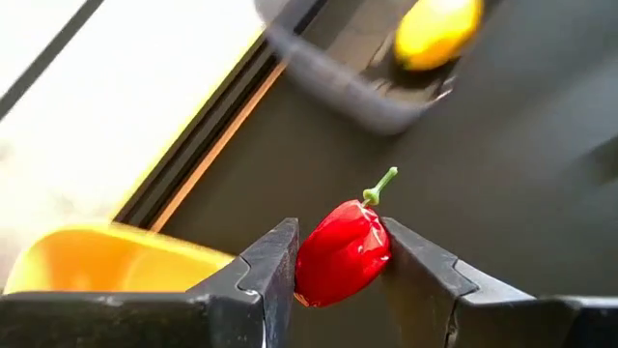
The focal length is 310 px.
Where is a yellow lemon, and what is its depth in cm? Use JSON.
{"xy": [440, 22], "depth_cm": 22.5}
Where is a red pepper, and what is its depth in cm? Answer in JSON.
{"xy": [344, 251], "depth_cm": 9.2}
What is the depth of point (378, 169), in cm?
25.5
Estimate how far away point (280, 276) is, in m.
0.073
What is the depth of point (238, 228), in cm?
25.6
